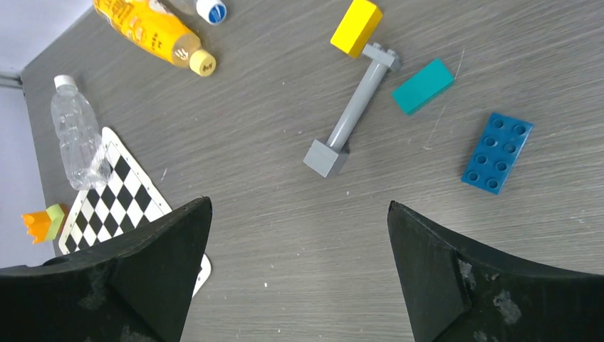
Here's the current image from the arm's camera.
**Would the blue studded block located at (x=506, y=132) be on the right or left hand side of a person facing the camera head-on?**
Left

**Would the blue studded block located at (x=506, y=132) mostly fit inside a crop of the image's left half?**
No

